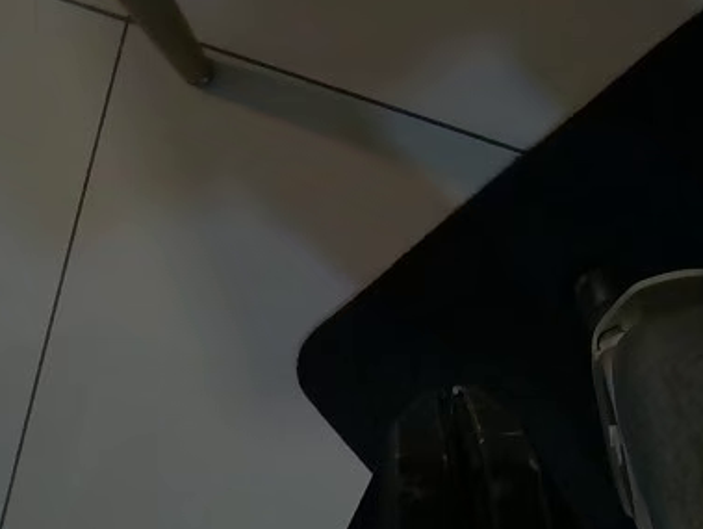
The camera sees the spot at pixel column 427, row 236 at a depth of 58.5 cm.
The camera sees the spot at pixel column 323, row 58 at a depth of 58.7 cm.
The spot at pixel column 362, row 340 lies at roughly 60.0 cm from the camera.
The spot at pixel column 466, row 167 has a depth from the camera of 57.7 cm.
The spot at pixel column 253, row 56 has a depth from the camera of 59.3 cm.
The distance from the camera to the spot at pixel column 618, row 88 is 56.6 cm.
